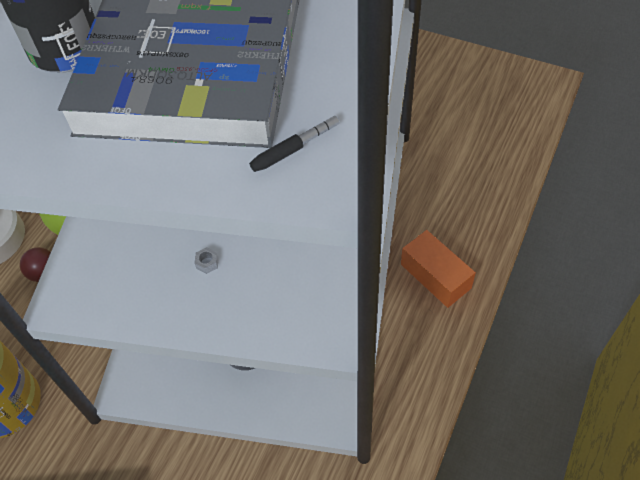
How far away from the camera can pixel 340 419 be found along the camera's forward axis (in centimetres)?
79.1

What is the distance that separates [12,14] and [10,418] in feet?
1.569

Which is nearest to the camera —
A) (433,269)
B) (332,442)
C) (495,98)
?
(332,442)

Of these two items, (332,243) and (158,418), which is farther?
(158,418)

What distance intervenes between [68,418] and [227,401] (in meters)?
0.181

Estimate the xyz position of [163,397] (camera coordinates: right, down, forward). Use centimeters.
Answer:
(-17.3, 17.4, 81.3)

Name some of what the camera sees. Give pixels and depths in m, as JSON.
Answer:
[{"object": "nut", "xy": [204, 255], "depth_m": 0.663}, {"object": "block", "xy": [437, 268], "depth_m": 0.864}]

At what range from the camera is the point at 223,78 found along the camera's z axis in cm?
46.6

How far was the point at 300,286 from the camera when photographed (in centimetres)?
64.6

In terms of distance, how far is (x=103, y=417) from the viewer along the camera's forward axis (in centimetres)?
81.3

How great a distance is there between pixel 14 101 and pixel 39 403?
444mm

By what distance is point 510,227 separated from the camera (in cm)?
93.8

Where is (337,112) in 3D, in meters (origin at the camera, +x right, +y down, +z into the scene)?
(0.011, -0.083, 0.480)

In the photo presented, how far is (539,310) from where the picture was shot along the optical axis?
1.791 meters

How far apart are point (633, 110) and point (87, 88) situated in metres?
1.992

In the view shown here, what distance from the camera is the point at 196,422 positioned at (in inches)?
31.33

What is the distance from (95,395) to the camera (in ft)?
2.743

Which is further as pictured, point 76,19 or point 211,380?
point 211,380
